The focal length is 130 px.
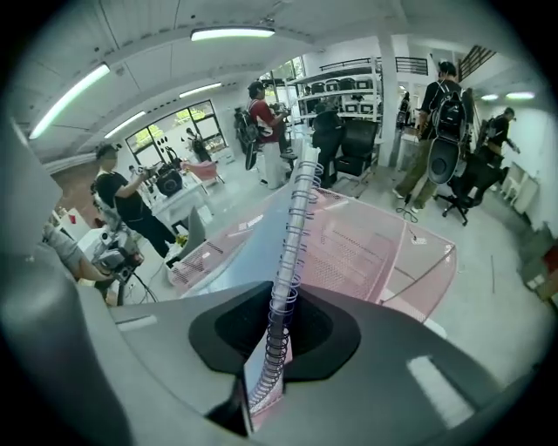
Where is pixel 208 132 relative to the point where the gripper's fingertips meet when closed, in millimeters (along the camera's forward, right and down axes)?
(4195, -2757, -3396)

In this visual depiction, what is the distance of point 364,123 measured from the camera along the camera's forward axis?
1356 millimetres

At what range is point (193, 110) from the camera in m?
3.629

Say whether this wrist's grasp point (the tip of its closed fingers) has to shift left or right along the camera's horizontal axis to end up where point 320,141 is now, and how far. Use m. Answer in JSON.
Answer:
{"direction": "right", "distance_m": 0.389}

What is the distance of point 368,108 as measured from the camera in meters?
1.612

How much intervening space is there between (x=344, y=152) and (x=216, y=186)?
2883 millimetres

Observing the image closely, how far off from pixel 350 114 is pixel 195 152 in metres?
3.766

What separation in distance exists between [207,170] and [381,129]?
3.829 m

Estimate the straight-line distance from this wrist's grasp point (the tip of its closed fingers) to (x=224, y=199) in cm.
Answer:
273.0

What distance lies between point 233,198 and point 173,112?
4.622 m

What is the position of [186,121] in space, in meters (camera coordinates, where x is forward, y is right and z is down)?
(3.706, -3.510, -3.642)

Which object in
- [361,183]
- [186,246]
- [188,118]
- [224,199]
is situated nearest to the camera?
[186,246]

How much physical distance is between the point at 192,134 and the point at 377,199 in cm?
451.7

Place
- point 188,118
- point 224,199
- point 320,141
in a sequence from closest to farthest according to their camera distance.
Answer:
point 320,141 → point 224,199 → point 188,118

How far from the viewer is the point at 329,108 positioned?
2.286 meters

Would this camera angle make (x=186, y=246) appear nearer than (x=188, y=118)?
Yes

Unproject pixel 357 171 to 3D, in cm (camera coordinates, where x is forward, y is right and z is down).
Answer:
(144.2, 94.7, -57.7)

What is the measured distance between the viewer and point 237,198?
8.152 feet

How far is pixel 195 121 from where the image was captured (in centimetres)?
387.1

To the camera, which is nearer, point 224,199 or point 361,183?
point 361,183

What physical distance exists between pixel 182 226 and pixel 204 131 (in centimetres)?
503.7

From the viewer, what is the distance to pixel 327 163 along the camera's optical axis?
128.1cm

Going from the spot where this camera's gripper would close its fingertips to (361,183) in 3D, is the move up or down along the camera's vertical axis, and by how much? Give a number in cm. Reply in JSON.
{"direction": "up", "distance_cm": 63.4}

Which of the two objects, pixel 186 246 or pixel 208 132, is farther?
pixel 208 132

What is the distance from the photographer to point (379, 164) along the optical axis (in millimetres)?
2314

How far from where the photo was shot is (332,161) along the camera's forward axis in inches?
51.91

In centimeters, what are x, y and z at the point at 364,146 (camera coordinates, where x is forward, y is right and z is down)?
(143.2, 109.5, -93.0)
